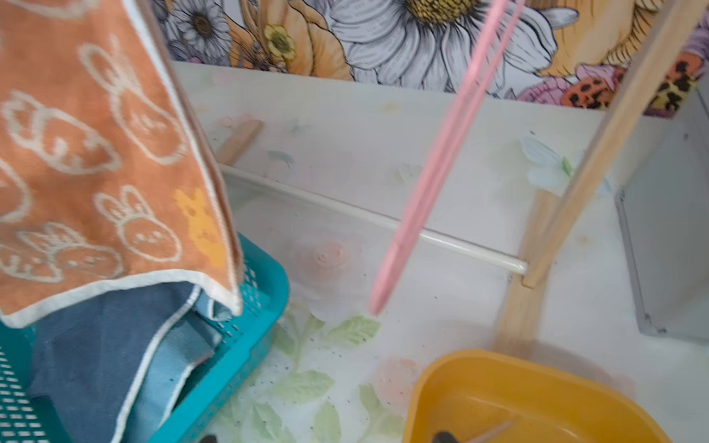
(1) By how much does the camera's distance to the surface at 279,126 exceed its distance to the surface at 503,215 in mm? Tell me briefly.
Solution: by 135 millimeters
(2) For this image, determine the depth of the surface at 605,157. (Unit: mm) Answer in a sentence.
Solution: I'd estimate 240 millimeters.
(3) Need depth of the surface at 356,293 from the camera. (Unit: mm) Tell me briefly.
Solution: Roughly 378 millimeters from the viewpoint.
